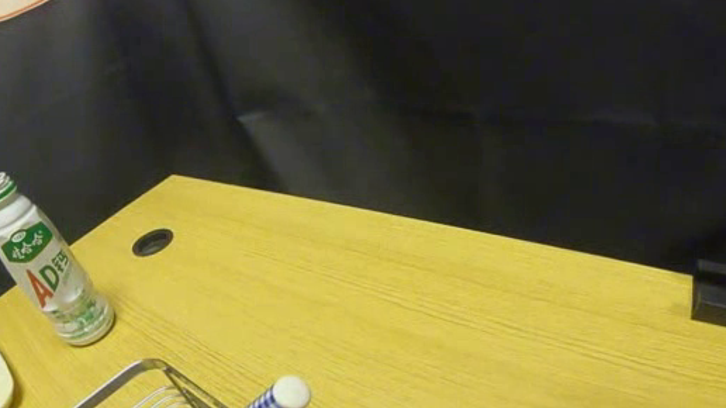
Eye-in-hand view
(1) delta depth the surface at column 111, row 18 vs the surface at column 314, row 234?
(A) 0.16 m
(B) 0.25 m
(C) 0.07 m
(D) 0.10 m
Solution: (B)
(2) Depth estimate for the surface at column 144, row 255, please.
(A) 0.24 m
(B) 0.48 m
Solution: (B)
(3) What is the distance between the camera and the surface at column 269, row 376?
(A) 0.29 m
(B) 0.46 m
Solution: (A)
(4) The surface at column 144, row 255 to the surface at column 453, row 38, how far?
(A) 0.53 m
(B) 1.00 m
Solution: (A)
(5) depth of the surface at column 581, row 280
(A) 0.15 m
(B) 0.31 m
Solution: (B)
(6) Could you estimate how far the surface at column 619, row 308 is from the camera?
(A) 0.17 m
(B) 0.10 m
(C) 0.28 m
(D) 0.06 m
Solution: (C)
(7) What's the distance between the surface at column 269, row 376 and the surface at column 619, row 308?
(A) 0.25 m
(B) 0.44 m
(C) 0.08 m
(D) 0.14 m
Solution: (A)
